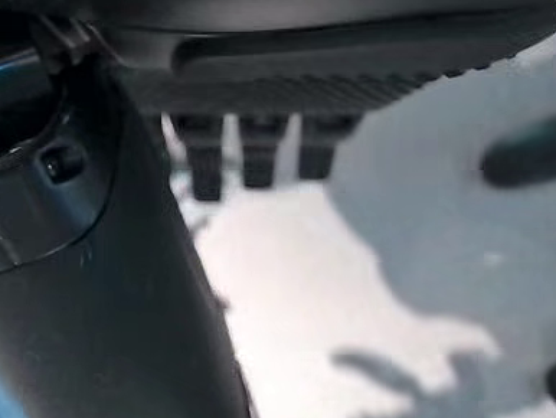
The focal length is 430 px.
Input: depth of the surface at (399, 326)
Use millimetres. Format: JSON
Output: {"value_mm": 646}
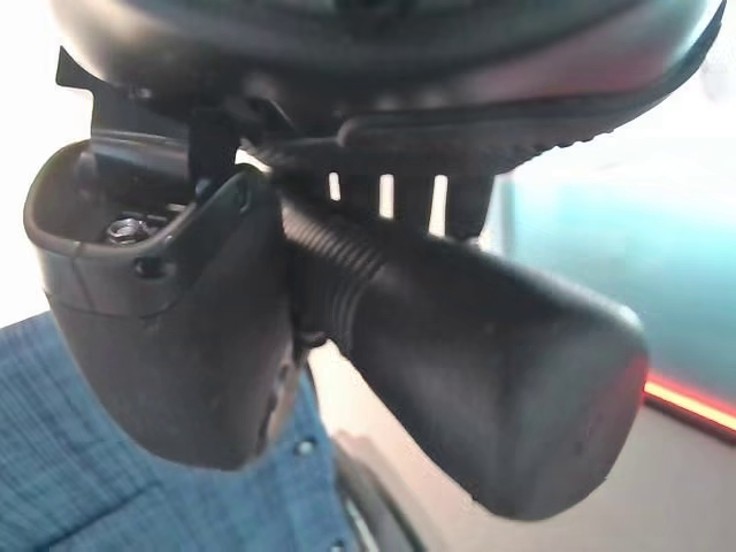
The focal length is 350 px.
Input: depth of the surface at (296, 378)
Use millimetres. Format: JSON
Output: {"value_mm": 96}
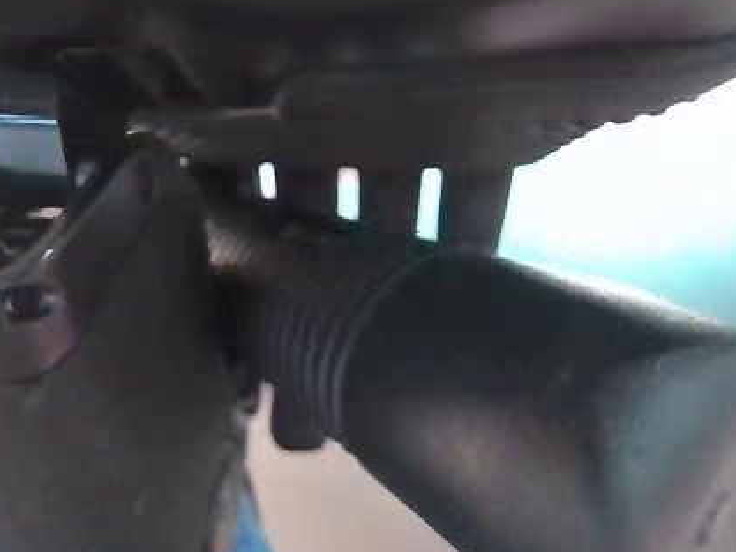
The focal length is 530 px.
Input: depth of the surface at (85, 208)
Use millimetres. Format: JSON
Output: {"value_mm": 62}
